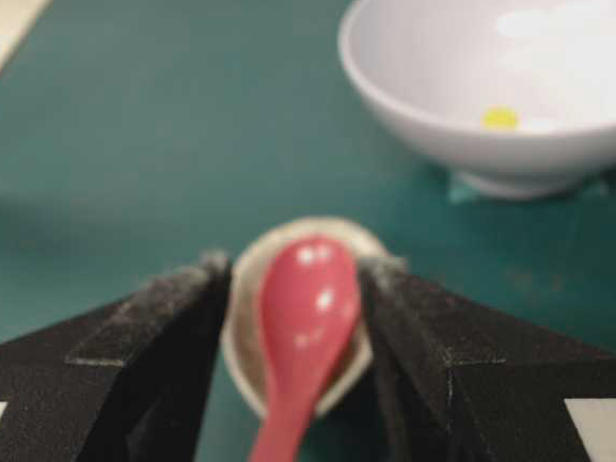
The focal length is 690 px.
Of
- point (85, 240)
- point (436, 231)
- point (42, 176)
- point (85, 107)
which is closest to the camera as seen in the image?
point (436, 231)

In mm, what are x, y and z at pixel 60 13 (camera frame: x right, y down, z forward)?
(-188, -165, 530)

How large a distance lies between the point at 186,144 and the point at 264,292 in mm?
146

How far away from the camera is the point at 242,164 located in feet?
1.177

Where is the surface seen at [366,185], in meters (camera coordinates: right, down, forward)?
(0.028, -0.022, 0.332)

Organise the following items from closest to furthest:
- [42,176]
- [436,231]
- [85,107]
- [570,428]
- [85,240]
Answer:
[570,428], [436,231], [85,240], [42,176], [85,107]

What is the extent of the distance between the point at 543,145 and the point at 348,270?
0.265 feet

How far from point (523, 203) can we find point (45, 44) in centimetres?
36.2

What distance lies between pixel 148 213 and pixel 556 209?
0.191 metres

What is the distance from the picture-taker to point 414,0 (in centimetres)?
33.8

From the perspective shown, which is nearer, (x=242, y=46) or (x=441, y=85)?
(x=441, y=85)

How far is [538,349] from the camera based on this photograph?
9.5cm

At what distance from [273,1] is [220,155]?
168 millimetres

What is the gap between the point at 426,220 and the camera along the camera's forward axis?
12.11 inches

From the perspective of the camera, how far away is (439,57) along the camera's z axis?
344 millimetres

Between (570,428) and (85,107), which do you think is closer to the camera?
(570,428)

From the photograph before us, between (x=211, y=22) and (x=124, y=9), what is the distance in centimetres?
8.4

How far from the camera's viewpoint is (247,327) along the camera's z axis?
0.259 meters

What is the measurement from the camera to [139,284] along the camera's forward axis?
310mm

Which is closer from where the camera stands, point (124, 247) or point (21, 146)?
point (124, 247)

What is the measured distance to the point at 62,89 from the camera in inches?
17.61

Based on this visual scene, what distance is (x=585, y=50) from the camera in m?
0.334

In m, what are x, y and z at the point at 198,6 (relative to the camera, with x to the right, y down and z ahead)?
(-0.078, -0.160, 0.498)
